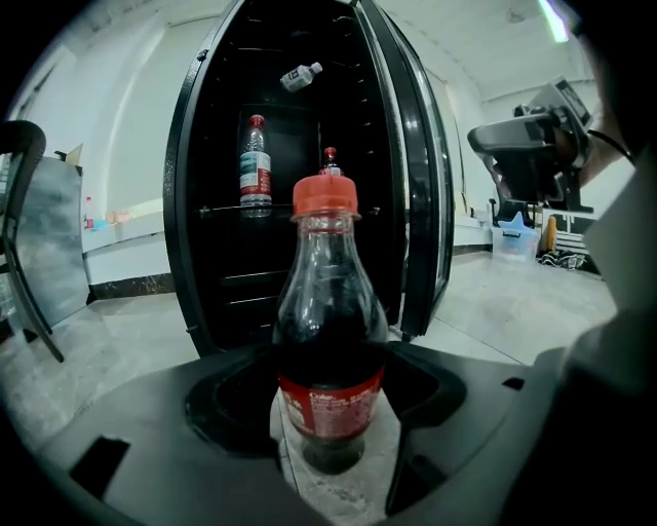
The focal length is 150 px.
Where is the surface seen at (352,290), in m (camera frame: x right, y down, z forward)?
(0.015, 0.016, 0.094)

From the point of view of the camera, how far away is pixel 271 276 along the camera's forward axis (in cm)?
24.1

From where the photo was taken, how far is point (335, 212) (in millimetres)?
89

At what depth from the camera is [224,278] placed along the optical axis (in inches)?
8.36

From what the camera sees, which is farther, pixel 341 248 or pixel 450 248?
pixel 450 248

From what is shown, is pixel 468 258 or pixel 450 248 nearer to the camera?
pixel 450 248

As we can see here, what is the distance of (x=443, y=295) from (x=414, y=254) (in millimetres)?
324

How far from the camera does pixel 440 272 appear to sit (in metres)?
0.463

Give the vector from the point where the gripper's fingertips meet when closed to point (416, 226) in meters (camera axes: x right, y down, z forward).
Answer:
(0.138, -0.117, 0.122)

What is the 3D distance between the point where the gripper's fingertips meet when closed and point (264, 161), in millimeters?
329

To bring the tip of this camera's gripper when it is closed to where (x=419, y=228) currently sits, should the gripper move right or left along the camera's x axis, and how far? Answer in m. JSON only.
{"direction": "right", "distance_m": 0.142}

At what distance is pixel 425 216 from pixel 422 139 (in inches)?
5.21

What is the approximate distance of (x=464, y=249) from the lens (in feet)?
4.452

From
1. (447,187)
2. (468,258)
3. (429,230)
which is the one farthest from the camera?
(468,258)

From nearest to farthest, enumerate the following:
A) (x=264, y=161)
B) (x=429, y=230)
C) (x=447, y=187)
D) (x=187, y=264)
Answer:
(x=187, y=264)
(x=429, y=230)
(x=264, y=161)
(x=447, y=187)

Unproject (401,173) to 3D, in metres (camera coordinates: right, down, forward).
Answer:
(0.140, -0.174, 0.251)

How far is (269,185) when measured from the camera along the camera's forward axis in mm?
286

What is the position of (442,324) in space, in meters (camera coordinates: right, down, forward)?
(0.280, 0.144, 0.312)

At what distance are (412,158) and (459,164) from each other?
2.194 meters

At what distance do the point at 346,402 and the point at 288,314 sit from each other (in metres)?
0.070

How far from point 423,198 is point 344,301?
229 mm

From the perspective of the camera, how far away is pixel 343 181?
0.301ft

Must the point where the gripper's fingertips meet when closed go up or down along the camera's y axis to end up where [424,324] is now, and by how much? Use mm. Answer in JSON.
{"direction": "down", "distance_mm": 52}

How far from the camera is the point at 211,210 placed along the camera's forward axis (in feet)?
0.602

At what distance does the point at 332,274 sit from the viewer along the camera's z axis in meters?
0.093

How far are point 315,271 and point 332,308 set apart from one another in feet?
0.080

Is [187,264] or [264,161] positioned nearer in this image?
[187,264]
